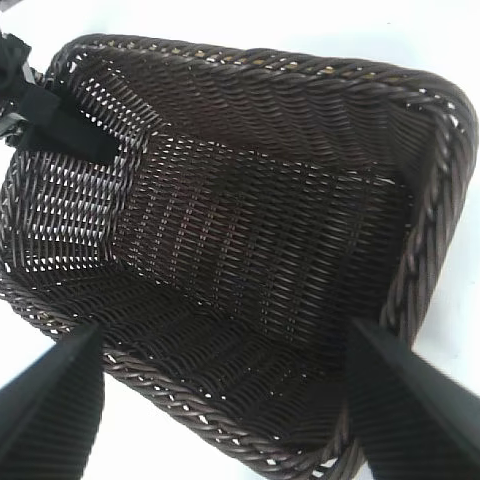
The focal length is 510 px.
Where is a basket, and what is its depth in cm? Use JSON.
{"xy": [278, 200], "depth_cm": 34.5}
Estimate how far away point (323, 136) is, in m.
0.288
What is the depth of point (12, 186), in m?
0.357
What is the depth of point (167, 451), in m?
0.342
